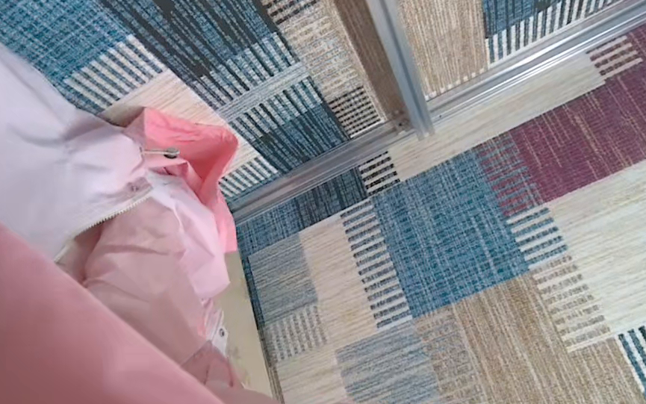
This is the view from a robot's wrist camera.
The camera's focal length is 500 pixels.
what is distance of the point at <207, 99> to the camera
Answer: 71.7 centimetres
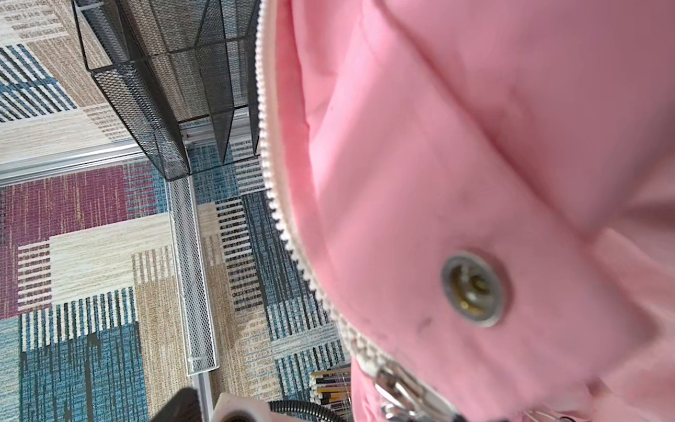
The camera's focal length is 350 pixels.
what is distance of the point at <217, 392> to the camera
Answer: 69.7 centimetres
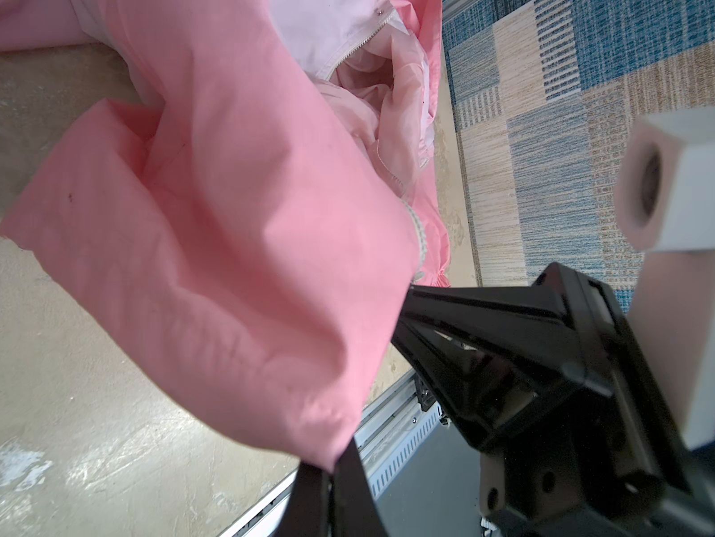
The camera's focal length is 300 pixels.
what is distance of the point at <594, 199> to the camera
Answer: 68.6 centimetres
